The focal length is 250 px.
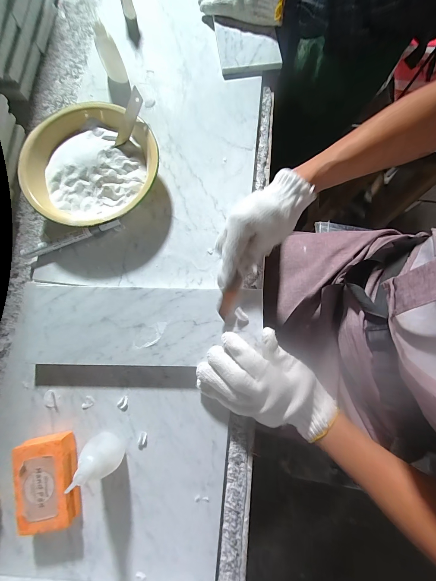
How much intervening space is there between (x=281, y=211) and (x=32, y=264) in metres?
0.374

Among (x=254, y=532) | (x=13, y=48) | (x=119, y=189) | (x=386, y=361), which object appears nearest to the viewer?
(x=386, y=361)

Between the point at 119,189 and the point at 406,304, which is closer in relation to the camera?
the point at 406,304

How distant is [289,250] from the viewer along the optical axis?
47.0 centimetres

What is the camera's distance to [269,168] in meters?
0.416

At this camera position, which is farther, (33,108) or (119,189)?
(33,108)

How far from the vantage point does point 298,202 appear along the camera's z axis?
0.956 feet

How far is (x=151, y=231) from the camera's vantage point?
15.18 inches

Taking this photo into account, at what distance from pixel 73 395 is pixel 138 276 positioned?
0.182 m

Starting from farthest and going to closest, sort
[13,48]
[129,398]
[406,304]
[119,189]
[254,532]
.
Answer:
[254,532]
[13,48]
[119,189]
[129,398]
[406,304]

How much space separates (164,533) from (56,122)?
57.6 centimetres

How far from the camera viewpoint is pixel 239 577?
0.315 metres

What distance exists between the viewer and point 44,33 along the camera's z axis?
18.98 inches

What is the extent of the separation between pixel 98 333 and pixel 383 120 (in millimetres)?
426

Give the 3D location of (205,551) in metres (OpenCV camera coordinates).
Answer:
(-0.015, 0.320, 0.311)

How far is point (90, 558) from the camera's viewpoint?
30.9 centimetres

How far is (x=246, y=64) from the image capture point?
1.411 ft

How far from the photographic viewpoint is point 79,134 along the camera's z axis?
1.286 feet

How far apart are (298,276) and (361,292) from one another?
0.128 metres

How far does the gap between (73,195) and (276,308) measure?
0.370 m

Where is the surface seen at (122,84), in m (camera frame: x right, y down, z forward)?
(-0.166, -0.360, 0.443)

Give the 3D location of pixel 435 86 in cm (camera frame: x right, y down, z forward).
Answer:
(23.1, -21.7, 26.9)

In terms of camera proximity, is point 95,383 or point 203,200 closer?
point 95,383
